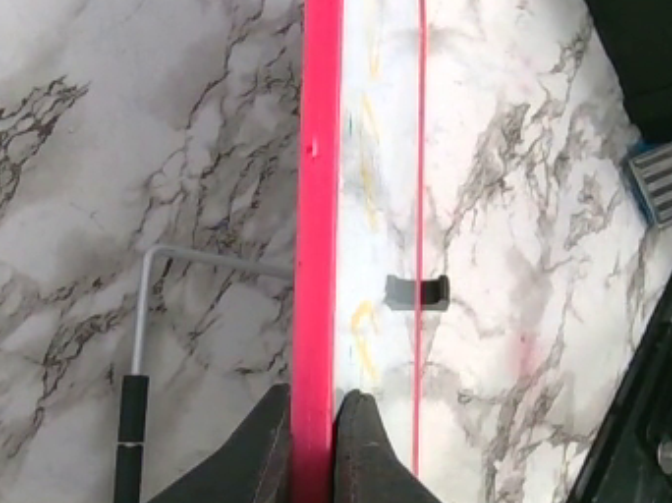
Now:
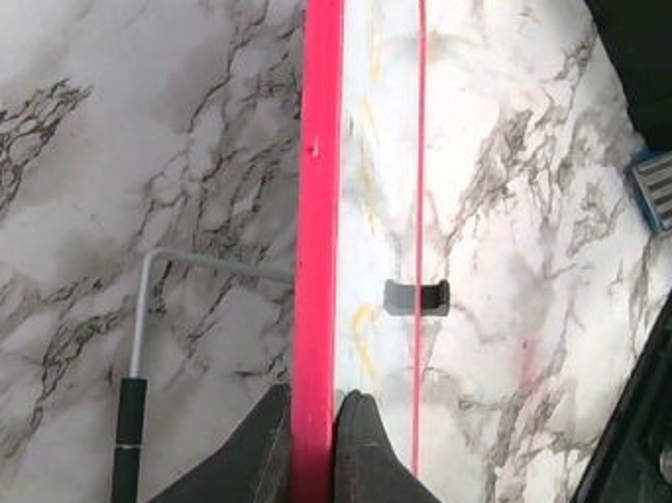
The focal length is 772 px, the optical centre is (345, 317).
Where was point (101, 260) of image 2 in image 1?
[100, 258]
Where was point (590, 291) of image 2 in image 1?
[588, 284]
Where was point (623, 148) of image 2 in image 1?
[620, 140]
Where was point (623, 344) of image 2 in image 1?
[621, 337]
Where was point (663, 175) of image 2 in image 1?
[659, 168]
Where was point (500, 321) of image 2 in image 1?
[498, 315]
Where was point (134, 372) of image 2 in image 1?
[136, 369]
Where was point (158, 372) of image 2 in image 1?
[159, 370]
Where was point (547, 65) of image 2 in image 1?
[543, 58]
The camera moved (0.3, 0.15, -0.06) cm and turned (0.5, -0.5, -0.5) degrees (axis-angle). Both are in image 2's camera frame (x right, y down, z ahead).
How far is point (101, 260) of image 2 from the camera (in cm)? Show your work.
In image 1: (100, 258)
Lens distortion: small
Corrected for the turn = (100, 258) rotated by (-0.5, 0.5, 0.5) degrees = (108, 263)
Parallax in x = 108 - 101 = 7 px, too small to triangulate
Depth by eye ~ 30.4 cm
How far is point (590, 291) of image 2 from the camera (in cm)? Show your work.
In image 1: (588, 284)
Lens distortion: small
Corrected for the turn = (588, 284) rotated by (-0.5, 0.5, 0.5) degrees = (596, 293)
Parallax in x = 596 - 590 = 6 px, too small to triangulate
Depth by eye ~ 54.4 cm
